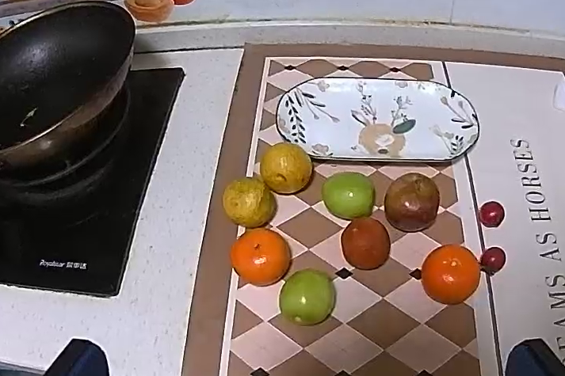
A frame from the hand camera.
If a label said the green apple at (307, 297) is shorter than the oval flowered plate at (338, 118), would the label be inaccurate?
no
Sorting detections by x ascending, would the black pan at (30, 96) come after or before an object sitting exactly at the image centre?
before
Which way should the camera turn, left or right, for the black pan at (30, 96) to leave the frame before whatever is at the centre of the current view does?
right
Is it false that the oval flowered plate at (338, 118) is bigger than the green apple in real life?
no
